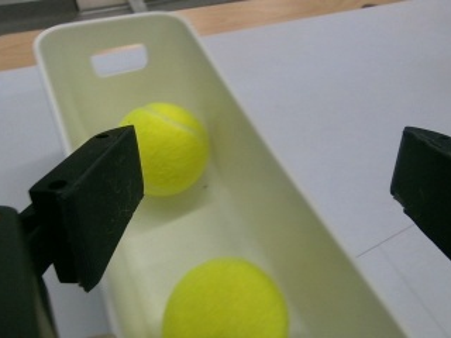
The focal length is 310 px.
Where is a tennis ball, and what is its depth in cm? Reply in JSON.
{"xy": [172, 137], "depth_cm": 20.0}
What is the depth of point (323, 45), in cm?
39.2
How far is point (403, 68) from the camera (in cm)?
38.5
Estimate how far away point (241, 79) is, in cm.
33.5
